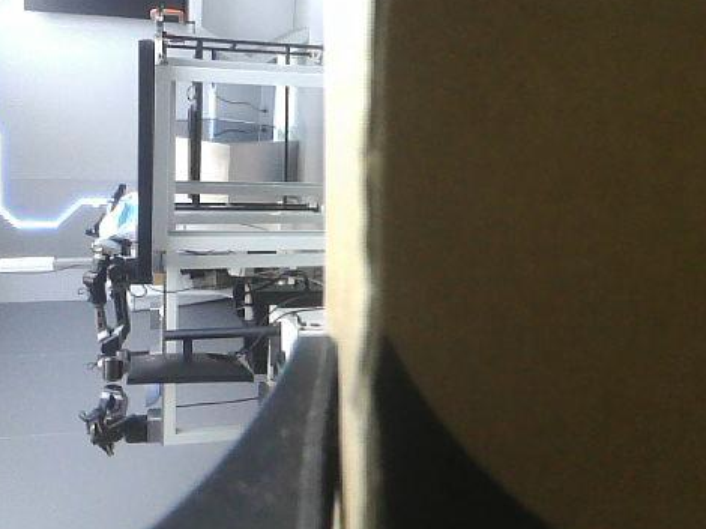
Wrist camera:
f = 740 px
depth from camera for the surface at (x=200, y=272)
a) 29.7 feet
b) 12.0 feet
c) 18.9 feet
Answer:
b) 12.0 feet
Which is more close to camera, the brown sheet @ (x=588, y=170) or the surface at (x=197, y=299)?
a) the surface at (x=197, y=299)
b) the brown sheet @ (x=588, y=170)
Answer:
b) the brown sheet @ (x=588, y=170)
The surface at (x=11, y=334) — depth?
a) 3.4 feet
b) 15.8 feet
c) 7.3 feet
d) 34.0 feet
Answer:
b) 15.8 feet
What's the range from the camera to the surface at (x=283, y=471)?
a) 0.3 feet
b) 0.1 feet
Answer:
a) 0.3 feet
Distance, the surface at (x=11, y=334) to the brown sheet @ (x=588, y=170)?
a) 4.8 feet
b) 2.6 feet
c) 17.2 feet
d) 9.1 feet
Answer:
c) 17.2 feet
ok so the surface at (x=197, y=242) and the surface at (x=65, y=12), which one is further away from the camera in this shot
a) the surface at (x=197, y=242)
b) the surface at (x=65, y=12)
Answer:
b) the surface at (x=65, y=12)
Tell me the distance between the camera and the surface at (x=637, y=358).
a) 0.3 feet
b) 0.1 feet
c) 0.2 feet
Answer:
a) 0.3 feet
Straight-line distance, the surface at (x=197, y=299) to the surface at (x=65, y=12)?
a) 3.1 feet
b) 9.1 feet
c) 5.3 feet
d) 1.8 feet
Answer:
b) 9.1 feet
